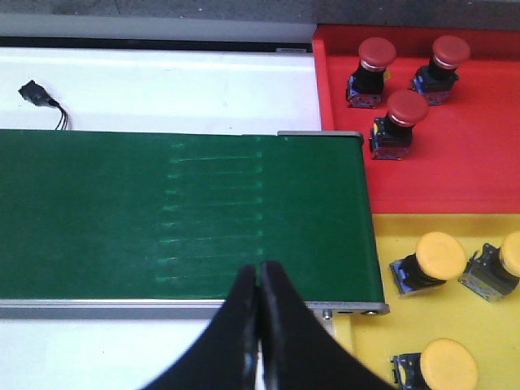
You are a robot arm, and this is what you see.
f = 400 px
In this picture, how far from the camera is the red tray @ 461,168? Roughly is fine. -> About 17 in
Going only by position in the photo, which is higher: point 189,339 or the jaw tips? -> The jaw tips
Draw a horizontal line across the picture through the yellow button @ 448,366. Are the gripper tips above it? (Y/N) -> Y
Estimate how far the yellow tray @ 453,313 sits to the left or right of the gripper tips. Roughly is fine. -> Right: 7 in
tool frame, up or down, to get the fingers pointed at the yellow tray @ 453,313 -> Down
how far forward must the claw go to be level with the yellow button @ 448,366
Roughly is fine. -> About 4 in
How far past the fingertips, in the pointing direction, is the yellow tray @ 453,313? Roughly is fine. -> About 8 in
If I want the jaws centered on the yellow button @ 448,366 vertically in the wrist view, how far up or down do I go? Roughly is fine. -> Down: 5 in
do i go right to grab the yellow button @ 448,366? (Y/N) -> Y
